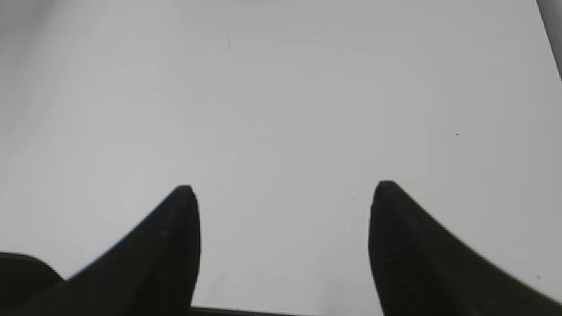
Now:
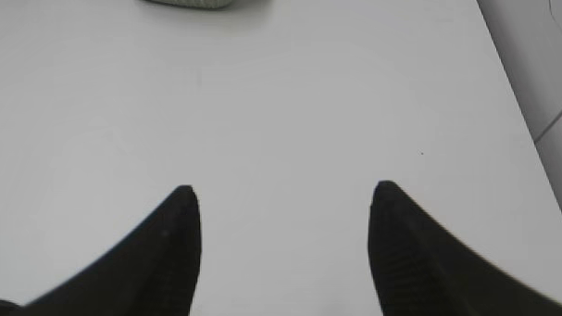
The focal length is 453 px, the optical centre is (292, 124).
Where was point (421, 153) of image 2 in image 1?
[455, 134]
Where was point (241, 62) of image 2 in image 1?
[271, 26]
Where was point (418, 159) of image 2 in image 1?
[451, 141]
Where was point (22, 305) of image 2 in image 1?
[42, 260]
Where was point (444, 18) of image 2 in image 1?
out of view
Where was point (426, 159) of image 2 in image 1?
[459, 142]
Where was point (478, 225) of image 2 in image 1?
[509, 214]
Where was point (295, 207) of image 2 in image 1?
[319, 181]
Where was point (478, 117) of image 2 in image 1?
[519, 100]
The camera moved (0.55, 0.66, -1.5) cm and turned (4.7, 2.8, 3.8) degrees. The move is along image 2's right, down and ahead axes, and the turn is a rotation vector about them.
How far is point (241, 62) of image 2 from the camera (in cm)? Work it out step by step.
In image 1: (271, 26)
Lens distortion: small
Corrected for the turn = (271, 26) rotated by (-4.7, -2.8, -3.8) degrees = (244, 66)
Parallax in y = 66 - 62 = 4 px, too small to triangulate
Depth by eye: about 45.8 cm
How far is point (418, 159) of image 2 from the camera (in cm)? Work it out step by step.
In image 1: (451, 141)
Lens distortion: small
Corrected for the turn = (451, 141) rotated by (-4.7, -2.8, -3.8) degrees = (429, 168)
Parallax in x = 429 - 418 = 11 px
Pixels from centre = 429 - 292 = 137 px
Depth = (focal length * move right - pixels from centre * move ahead) / parallax = (453 * 0.55 - 137 * (-1.5)) / 11 = (249.15 - (-205.5)) / 11 = 454.65 / 11 = 41.3 cm
